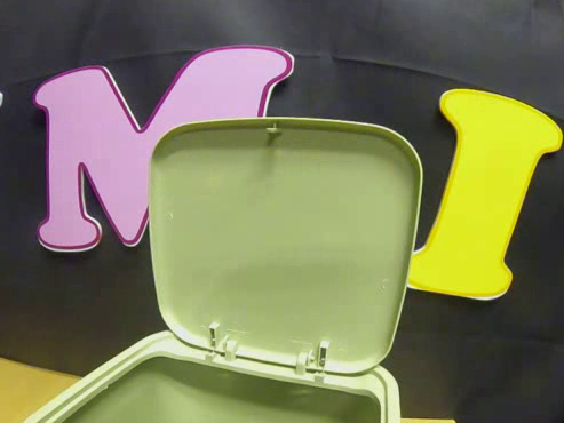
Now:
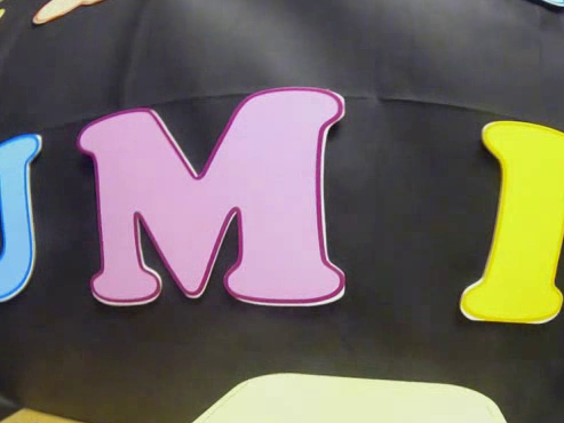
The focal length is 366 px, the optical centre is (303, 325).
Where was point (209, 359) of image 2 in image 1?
[144, 308]
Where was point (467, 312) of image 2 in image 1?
[406, 280]
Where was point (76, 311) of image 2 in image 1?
[24, 257]
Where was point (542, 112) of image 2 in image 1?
[513, 85]
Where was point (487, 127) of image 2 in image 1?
[447, 93]
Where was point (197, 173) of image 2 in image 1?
[140, 126]
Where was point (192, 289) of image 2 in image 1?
[129, 238]
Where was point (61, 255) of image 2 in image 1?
[13, 205]
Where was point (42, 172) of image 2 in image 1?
[0, 126]
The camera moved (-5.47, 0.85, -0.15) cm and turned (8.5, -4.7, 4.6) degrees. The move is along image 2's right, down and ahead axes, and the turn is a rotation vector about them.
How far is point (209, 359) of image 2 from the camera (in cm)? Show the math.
Same point in image 1: (144, 308)
Lens distortion: too large to triangulate
Depth by eye ≈ 51.3 cm
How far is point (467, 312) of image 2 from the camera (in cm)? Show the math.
Same point in image 1: (406, 280)
Lens distortion: too large to triangulate
Depth by eye ≈ 44.2 cm
